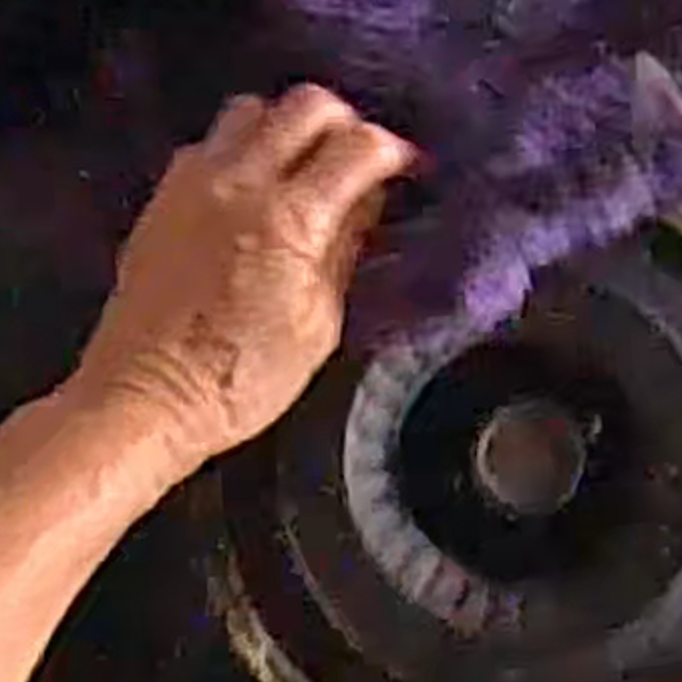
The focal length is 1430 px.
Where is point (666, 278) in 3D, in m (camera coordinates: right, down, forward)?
(0.109, -0.021, 0.475)

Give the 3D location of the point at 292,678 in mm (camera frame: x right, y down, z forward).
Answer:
(-16, 112, 477)

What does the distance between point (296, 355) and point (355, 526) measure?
6.0 centimetres

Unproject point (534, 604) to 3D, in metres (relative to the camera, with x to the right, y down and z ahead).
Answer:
(0.063, 0.086, 0.463)

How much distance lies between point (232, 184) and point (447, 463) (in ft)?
0.373

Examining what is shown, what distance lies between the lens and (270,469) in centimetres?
47.3

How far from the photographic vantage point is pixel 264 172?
462 mm

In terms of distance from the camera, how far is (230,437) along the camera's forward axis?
443mm

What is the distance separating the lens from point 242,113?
19.01 inches

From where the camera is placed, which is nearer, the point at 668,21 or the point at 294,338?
the point at 294,338

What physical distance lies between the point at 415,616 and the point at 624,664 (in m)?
0.070

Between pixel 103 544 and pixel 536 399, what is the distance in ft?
0.488

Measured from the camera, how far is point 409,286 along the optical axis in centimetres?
47.3

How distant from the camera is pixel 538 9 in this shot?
0.512 meters

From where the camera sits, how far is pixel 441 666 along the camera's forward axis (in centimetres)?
46.5

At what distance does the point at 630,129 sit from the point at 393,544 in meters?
0.157

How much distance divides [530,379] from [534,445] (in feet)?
0.072

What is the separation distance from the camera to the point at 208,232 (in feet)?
1.488

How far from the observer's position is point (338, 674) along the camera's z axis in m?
0.473
